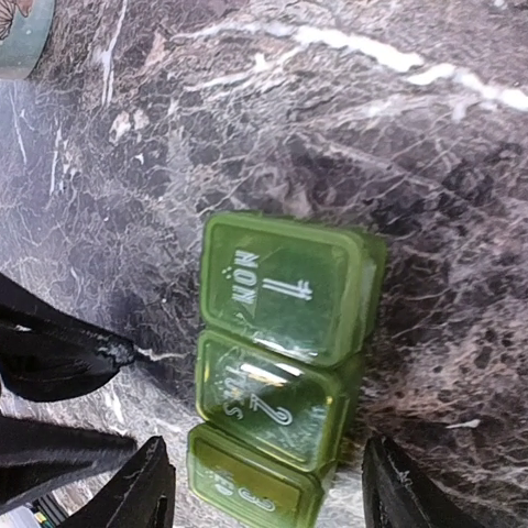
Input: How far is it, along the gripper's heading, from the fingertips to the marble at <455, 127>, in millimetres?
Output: 20 mm
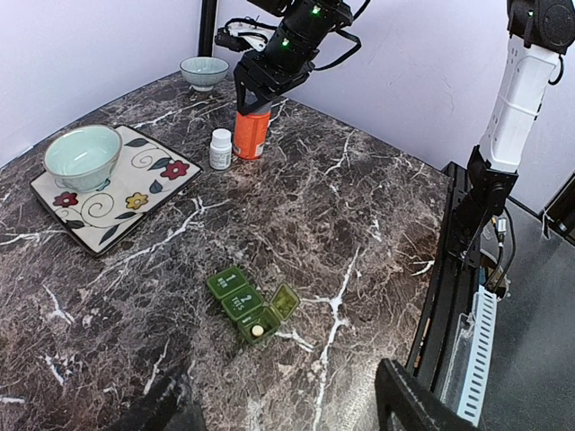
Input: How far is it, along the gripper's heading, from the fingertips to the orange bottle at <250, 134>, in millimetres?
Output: 417 mm
